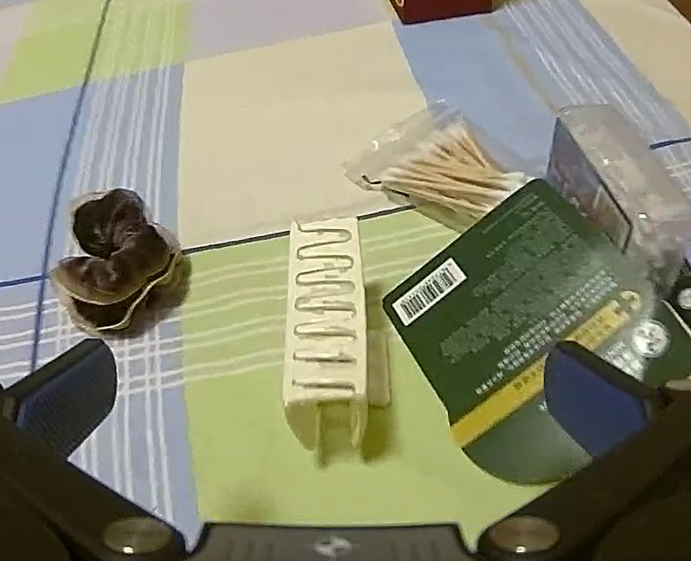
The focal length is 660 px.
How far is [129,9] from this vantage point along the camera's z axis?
0.482 m

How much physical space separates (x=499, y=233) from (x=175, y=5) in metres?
0.346

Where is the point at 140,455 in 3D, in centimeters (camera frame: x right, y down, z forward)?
(-8.0, 7.1, 24.7)

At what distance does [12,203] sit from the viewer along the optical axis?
0.346 metres

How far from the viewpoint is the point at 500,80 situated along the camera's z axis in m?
0.381

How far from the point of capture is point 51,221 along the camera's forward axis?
1.102ft

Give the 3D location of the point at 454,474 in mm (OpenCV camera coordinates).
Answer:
(40, 72, 233)

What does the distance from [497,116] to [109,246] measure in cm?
22.1

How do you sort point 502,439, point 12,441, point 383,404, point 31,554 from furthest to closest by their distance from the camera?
point 383,404
point 502,439
point 12,441
point 31,554

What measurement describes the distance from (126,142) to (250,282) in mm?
140

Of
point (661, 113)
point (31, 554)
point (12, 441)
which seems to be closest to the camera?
point (31, 554)

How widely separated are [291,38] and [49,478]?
15.98 inches

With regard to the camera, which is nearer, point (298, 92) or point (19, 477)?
point (19, 477)

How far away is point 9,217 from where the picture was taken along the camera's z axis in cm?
34.0

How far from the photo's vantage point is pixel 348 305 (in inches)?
9.21

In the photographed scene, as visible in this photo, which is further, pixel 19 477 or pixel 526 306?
pixel 526 306

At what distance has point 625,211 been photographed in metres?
0.234

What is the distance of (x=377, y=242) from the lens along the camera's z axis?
1.016ft

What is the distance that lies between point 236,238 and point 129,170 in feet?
0.294

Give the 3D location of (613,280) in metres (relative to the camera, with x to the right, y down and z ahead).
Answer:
(0.102, 0.002, 0.237)

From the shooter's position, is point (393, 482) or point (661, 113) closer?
point (393, 482)

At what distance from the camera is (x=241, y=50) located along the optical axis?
42.4 centimetres

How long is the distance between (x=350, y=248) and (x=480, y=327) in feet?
0.199
